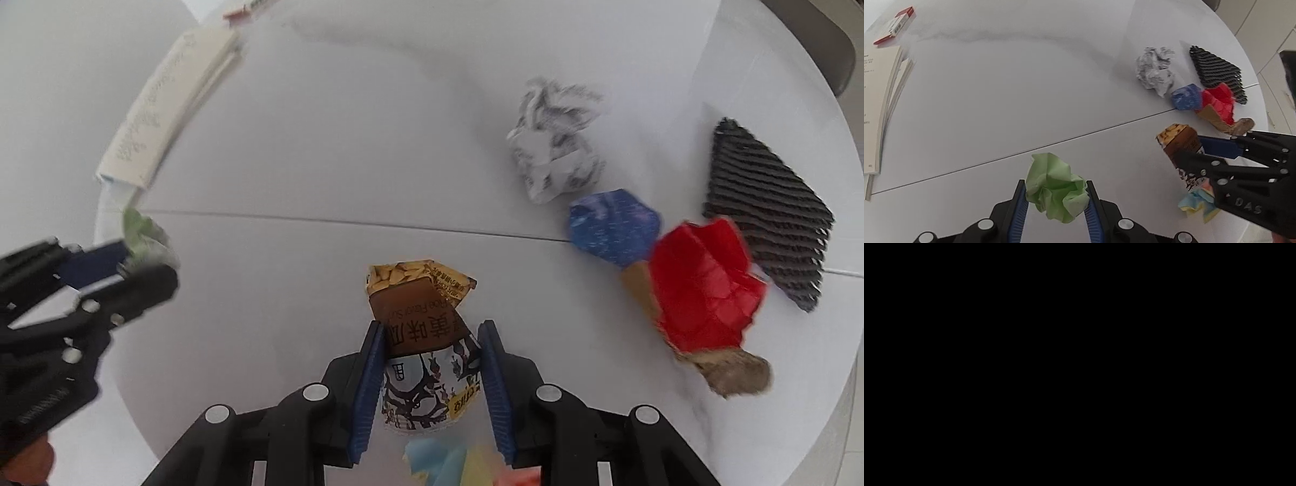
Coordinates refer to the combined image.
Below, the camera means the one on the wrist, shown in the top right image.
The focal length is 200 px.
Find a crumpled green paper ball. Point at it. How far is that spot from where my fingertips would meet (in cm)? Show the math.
Where the fingertips would meet: at (1054, 192), depth ≈ 13.1 cm
Crumpled green paper ball: at (1056, 188), depth ≈ 10.3 cm
Ahead = object depth - fingertip depth = 10.3 - 13.1 = -2.8 cm
Right of the fingertips ≈ 0.1 cm
Down from the fingertips ≈ -1.0 cm
Straight-line distance = √(ahead² + right² + down²) = √((-2.8)² + 0.1² + (-1.0)²) = 3.0 cm
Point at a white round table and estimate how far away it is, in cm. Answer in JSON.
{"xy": [1009, 75], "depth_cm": 25.9}
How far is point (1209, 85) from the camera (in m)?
0.248
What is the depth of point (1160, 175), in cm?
20.4
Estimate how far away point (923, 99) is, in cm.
24.7
